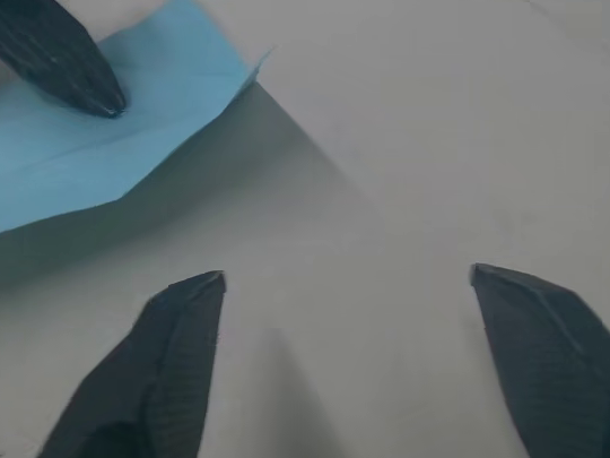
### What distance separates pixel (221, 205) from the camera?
About 16.4cm

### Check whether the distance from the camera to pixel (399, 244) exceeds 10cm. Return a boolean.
True

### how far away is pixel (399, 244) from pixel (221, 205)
About 6.6cm

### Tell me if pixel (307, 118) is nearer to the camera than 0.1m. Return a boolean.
False

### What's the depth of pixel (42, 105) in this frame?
About 21.0cm

